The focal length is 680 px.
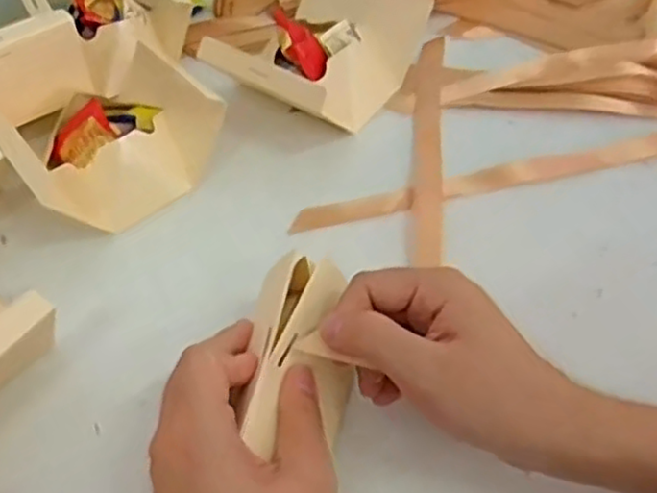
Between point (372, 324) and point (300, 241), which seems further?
point (300, 241)

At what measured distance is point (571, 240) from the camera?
1.607ft

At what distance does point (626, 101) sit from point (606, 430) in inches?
13.95

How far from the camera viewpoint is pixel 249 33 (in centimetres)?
65.7

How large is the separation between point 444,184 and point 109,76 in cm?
30.2

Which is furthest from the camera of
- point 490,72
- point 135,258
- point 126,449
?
point 490,72

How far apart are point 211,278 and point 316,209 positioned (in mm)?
97

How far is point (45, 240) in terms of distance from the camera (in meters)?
0.50

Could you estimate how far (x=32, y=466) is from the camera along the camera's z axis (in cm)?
39.4

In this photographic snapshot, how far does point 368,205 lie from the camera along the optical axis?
0.52 meters

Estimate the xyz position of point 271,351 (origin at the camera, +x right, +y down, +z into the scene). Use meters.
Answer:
(-0.032, 0.057, 0.372)

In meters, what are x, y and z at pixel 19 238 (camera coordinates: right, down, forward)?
(-0.235, -0.006, 0.501)

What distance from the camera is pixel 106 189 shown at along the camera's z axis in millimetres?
490

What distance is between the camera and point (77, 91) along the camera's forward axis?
52.5cm

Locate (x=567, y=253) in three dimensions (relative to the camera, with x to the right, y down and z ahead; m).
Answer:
(0.162, 0.004, 0.486)

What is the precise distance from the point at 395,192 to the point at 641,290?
0.18 m

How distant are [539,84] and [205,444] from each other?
434 millimetres

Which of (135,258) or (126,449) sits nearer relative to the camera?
(126,449)

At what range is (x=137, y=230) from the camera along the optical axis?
1.640 feet

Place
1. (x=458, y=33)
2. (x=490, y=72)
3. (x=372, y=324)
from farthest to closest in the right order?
(x=458, y=33)
(x=490, y=72)
(x=372, y=324)

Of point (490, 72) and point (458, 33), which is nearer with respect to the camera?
point (490, 72)

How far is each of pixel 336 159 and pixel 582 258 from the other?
19.7 centimetres

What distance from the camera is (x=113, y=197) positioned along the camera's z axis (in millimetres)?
494
